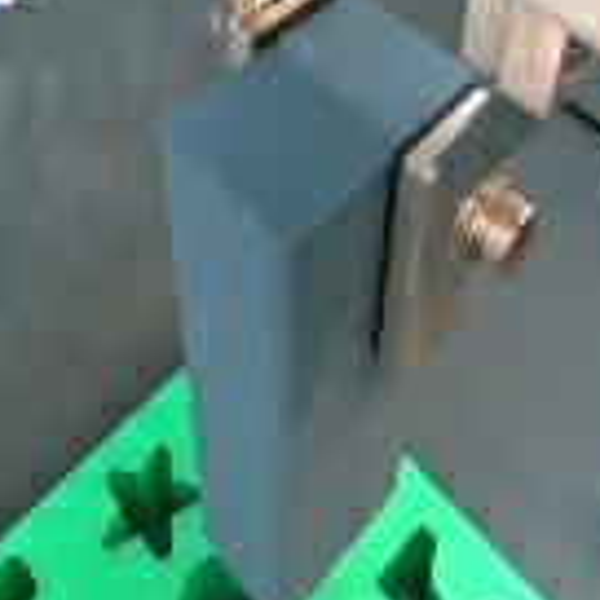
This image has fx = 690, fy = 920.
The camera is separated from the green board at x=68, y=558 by 36.0 centimeters.
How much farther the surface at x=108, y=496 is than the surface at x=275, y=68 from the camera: 24.8 centimeters.
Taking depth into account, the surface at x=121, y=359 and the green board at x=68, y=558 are 12.4 centimeters apart.
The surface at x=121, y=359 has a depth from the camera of 46.0 centimeters.
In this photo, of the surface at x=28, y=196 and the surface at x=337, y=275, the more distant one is the surface at x=28, y=196.
